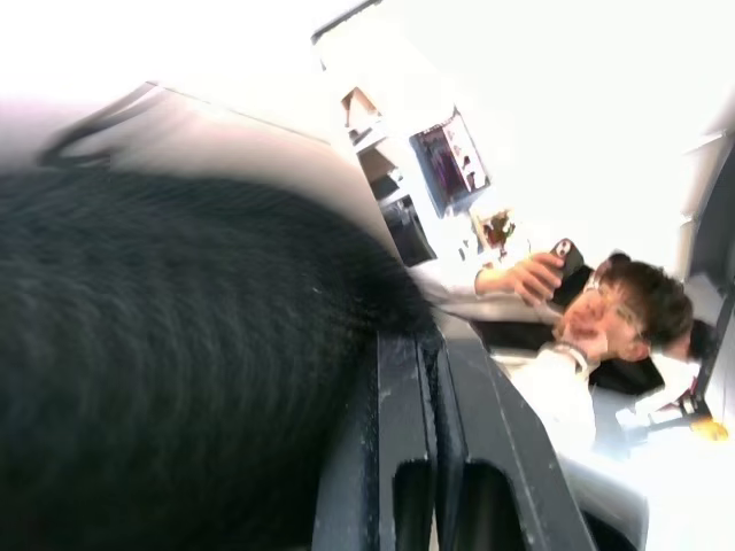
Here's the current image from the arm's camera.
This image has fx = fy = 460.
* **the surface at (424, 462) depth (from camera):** 0.061 metres.
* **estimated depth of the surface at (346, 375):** 0.082 metres.
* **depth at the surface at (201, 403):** 0.067 metres.
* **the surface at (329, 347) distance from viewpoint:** 0.082 metres.
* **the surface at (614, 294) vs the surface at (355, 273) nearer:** The surface at (355, 273).
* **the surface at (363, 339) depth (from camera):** 0.076 metres.
